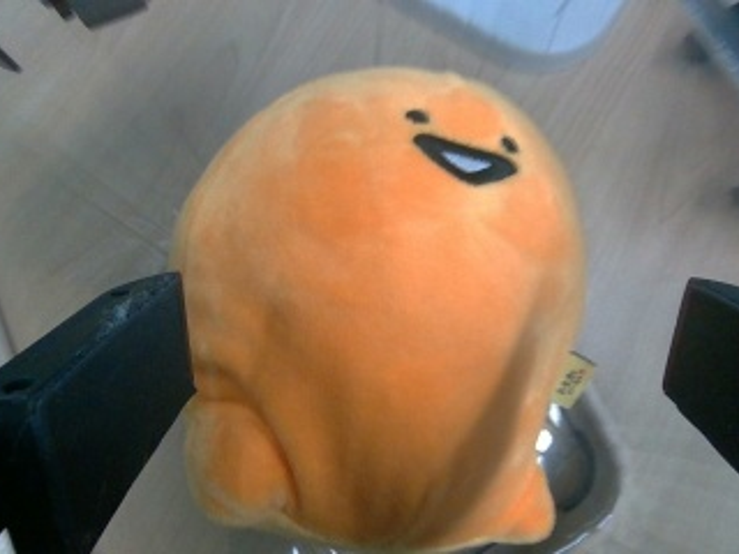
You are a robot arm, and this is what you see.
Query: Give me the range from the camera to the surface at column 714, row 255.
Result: Estimated at 22.9 cm.
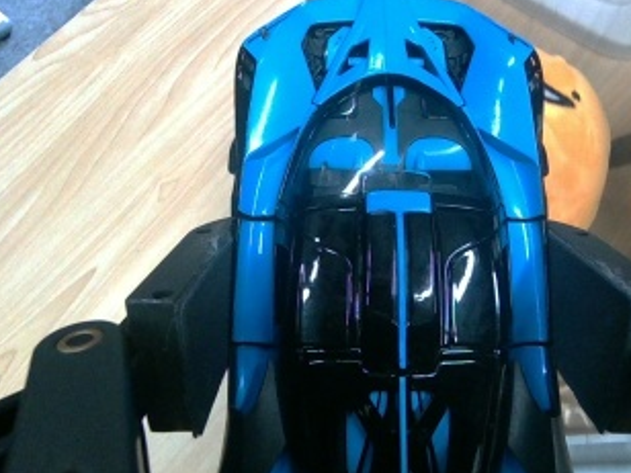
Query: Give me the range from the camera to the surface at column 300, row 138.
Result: Estimated at 8.2 cm.
